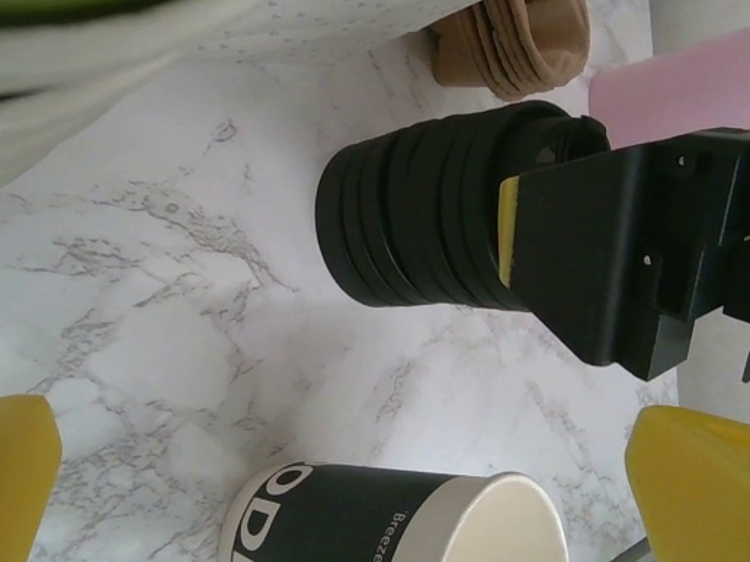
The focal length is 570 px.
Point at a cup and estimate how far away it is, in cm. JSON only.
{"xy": [316, 532], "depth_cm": 18.8}
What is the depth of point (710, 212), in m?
0.126
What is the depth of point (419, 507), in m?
0.171
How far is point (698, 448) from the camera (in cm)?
7.6
